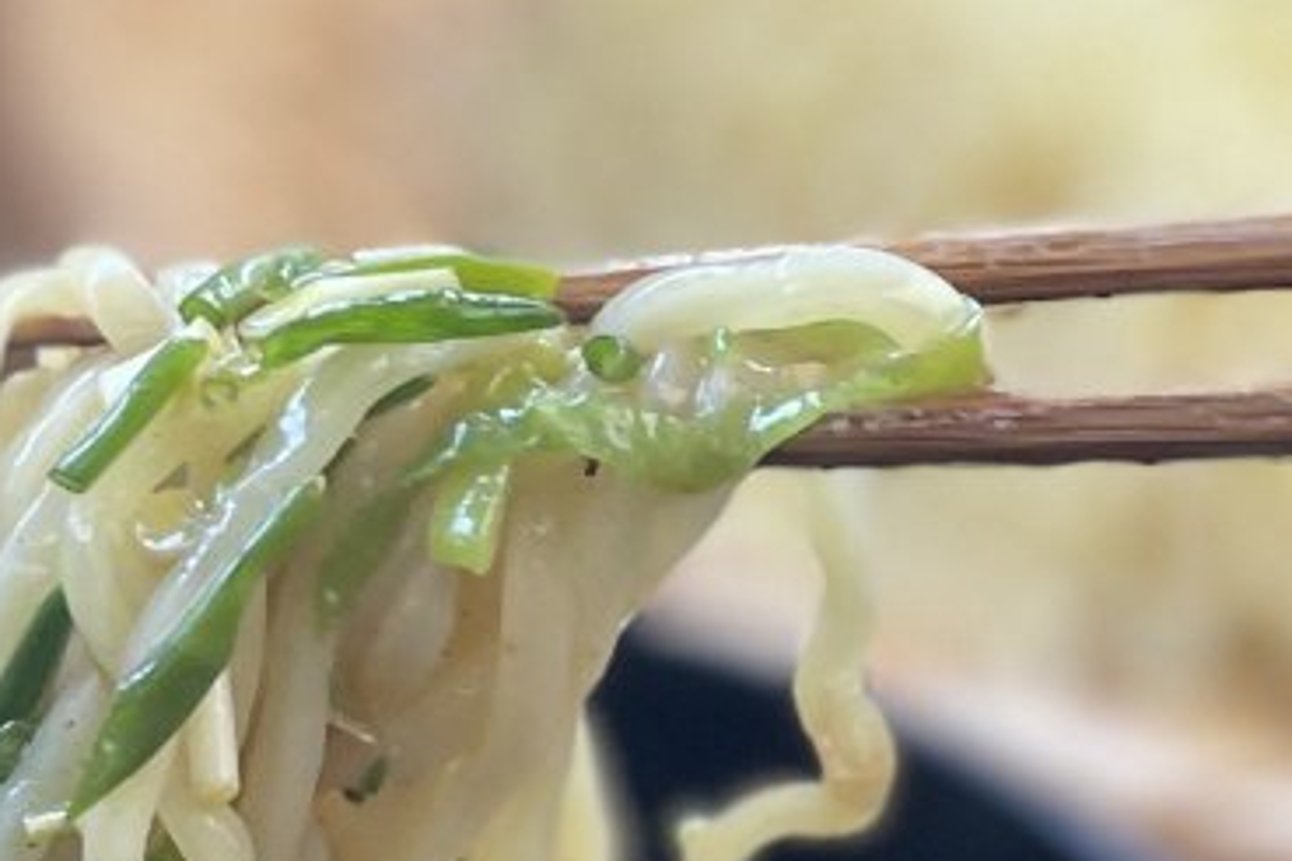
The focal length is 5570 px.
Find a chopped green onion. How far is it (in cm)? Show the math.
Location: (190, 656)
Opposite edges: (68, 817), (320, 477)
Size in the image = √((320 - 68)² + (817 - 477)²) = 423 px
Physical size ≈ 2.1 cm
Distance = focal length · physical size / size in the image = 5570 · 2.1 / 423 = 27.7 cm
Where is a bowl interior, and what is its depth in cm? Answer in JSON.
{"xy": [684, 729], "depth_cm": 34.9}
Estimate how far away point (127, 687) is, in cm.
27.6
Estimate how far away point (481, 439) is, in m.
0.276
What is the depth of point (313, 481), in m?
0.276
